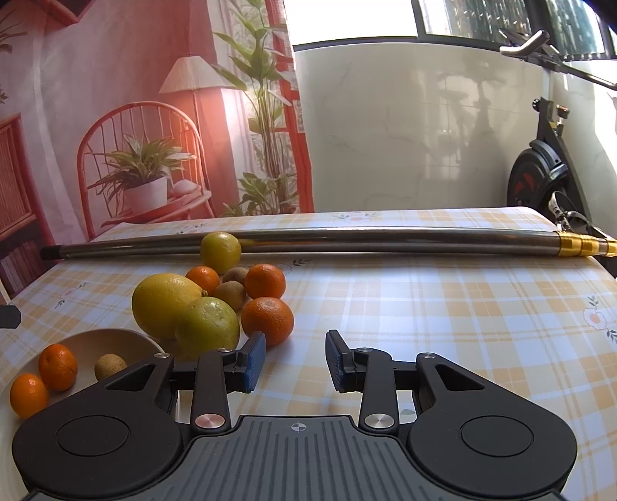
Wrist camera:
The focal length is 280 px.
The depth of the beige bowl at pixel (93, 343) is 0.196 m.
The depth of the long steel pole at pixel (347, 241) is 0.301 m.
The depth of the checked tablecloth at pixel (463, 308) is 0.204 m.
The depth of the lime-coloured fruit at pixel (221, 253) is 0.295 m.
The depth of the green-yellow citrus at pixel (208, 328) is 0.181 m.
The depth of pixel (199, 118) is 0.798 m.
